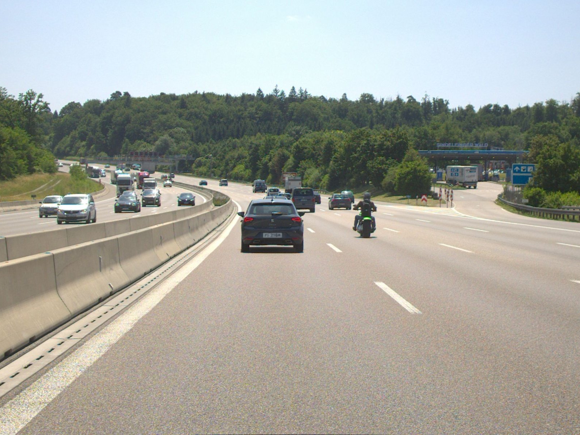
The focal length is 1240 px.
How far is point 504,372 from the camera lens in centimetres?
1127

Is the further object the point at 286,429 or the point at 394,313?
the point at 394,313

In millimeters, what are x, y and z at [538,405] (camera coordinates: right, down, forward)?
(1877, 1411, 9401)

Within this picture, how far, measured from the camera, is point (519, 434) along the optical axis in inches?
324

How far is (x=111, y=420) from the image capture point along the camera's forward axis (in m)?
8.68

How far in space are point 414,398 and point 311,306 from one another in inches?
335

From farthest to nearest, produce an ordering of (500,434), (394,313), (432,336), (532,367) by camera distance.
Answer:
(394,313)
(432,336)
(532,367)
(500,434)

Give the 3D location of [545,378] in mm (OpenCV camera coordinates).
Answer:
(2242, 1399, 10903)

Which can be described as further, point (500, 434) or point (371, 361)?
point (371, 361)

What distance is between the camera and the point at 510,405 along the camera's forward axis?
946 centimetres

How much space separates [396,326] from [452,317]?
1334mm

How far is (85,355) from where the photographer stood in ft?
40.6

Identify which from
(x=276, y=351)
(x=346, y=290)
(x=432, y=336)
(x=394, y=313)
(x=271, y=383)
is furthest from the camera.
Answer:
(x=346, y=290)

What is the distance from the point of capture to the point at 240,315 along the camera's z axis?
659 inches

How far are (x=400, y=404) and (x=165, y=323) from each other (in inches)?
254

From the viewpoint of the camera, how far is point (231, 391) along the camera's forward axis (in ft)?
33.0

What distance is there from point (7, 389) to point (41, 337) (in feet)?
8.39

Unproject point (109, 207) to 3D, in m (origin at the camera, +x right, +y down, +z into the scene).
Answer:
(-10.31, -0.56, 70.80)

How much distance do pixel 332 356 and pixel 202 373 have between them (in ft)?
5.68

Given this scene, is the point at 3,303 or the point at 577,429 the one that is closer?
the point at 577,429

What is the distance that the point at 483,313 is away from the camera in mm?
17083

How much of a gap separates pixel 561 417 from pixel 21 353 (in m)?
5.31

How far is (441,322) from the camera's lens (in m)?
15.9
